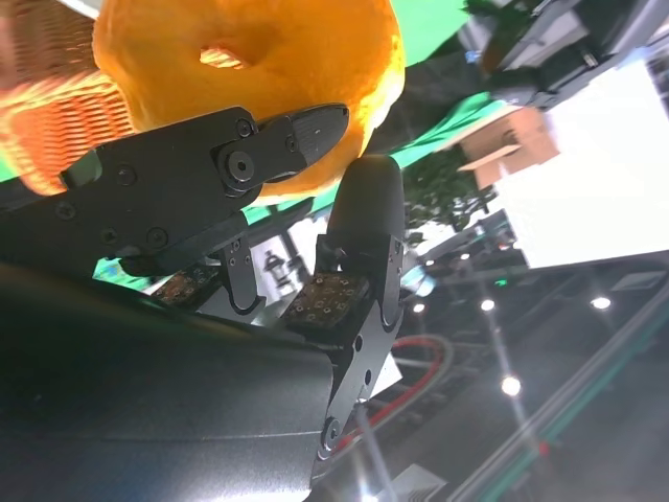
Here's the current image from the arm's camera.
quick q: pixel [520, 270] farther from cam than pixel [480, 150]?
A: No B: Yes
B
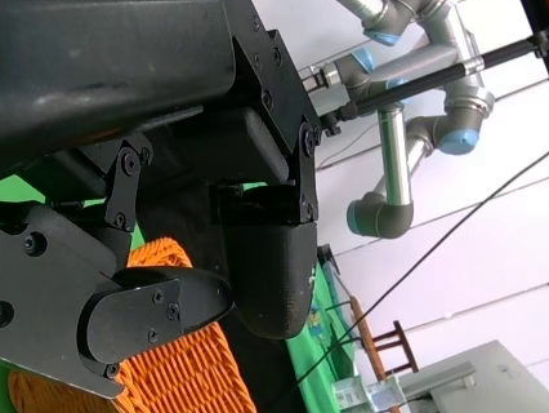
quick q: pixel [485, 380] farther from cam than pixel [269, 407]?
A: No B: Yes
B
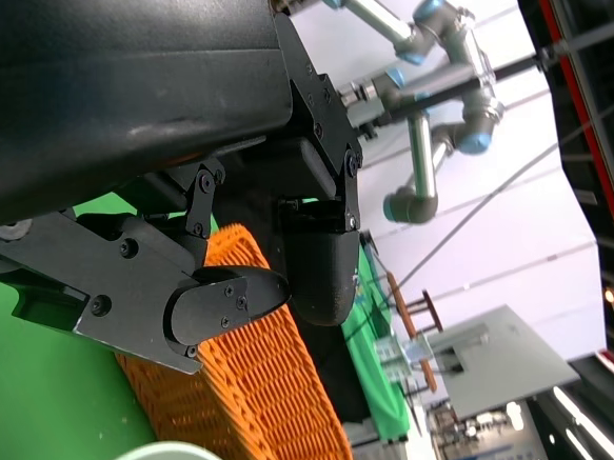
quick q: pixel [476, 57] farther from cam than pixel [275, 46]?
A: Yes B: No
A
